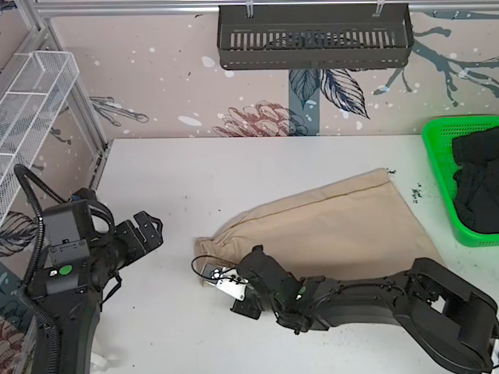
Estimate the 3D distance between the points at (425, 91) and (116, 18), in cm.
78.1
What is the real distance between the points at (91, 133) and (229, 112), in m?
0.38
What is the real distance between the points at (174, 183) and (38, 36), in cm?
44.8
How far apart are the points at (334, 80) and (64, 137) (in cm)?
70.8
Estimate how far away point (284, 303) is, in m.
0.72
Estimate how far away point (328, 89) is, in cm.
115.7
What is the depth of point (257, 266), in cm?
71.7
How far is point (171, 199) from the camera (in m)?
1.10
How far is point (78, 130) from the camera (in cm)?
118.5
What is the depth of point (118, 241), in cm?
70.8
